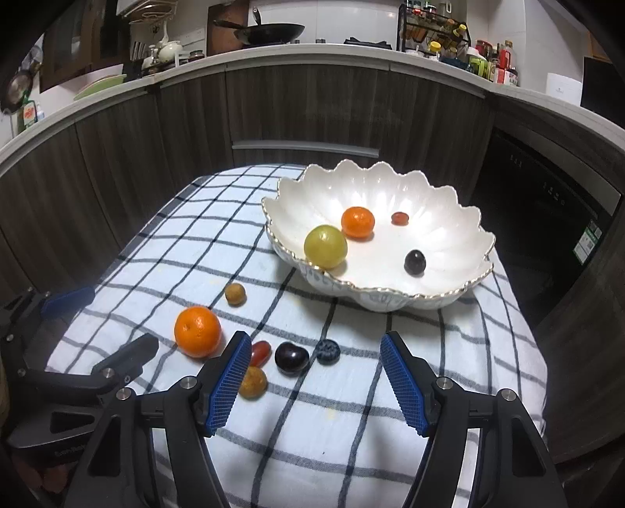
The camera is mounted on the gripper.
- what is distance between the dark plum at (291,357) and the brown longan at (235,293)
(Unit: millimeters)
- Approximately 94mm.
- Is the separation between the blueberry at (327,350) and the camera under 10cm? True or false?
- False
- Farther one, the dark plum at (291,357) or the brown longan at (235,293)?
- The brown longan.
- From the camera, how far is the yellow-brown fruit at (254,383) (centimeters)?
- Approximately 16.8cm.
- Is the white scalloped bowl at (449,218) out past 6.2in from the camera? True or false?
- True
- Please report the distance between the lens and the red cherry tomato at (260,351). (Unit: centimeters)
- Close to 19.5cm.
